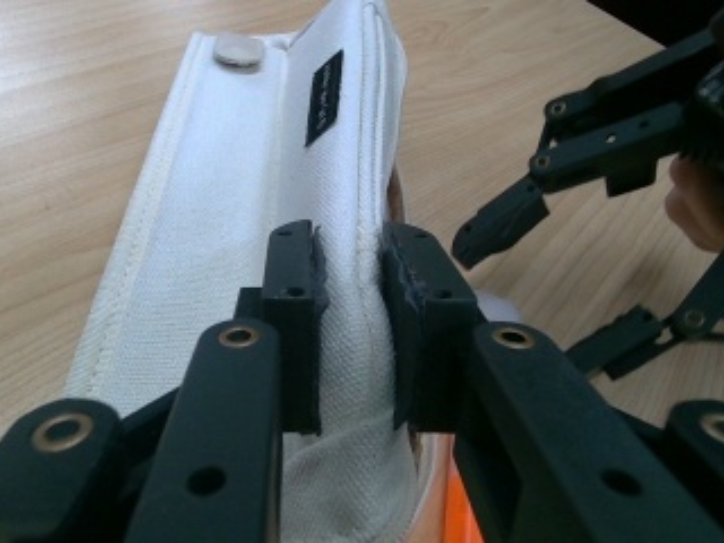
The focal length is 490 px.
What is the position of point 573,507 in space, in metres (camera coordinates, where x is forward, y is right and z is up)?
(0.049, 0.020, -0.023)

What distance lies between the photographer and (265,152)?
0.730 ft

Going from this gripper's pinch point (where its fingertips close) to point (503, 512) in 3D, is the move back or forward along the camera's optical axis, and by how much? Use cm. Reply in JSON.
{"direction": "back", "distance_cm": 4.4}

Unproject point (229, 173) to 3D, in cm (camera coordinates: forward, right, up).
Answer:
(21.3, -5.9, 4.4)

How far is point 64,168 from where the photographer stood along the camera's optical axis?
0.199 m

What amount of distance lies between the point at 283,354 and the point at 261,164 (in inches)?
5.94

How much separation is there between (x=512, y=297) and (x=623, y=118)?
0.088 metres

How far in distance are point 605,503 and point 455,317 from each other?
0.039 m

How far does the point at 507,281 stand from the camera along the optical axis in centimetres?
24.1

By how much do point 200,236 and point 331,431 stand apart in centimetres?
12.1

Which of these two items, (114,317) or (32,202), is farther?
(32,202)

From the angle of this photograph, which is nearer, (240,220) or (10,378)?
(10,378)

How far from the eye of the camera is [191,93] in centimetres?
23.9

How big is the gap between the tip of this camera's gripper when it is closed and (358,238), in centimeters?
1.0

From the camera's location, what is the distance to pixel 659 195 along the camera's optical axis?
0.330 m

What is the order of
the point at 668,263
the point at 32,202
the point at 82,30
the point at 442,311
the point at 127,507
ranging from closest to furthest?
the point at 127,507 < the point at 442,311 < the point at 32,202 < the point at 82,30 < the point at 668,263

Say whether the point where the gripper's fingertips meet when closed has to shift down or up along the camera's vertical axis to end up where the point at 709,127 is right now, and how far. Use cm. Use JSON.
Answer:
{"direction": "up", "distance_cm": 4.8}

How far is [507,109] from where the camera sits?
34.1cm

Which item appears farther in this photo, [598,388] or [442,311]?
[598,388]

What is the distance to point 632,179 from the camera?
19.3 cm

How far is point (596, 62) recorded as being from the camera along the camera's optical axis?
1.423ft

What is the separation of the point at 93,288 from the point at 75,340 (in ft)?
0.071

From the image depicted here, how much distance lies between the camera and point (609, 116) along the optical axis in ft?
0.597

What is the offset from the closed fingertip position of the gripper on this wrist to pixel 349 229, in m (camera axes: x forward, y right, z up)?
(0.005, -0.003, 0.012)

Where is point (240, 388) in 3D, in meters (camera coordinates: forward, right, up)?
(0.063, -0.016, -0.015)

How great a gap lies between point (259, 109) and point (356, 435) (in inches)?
7.46

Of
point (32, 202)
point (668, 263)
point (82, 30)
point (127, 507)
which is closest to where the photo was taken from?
point (127, 507)
